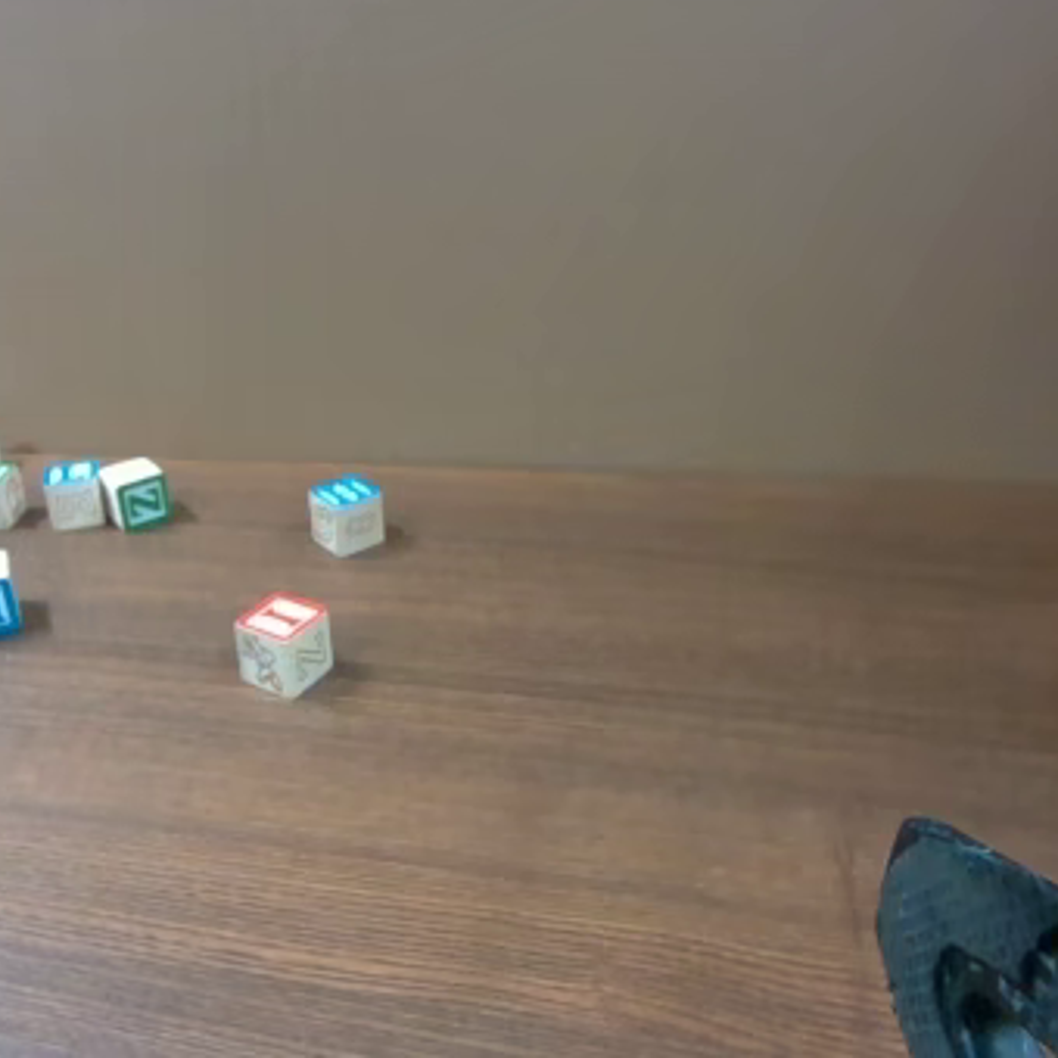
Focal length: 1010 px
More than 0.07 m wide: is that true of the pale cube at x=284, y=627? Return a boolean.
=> False
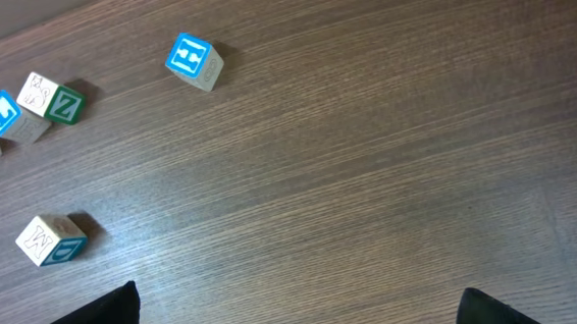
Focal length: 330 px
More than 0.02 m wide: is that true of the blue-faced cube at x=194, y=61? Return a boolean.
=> True
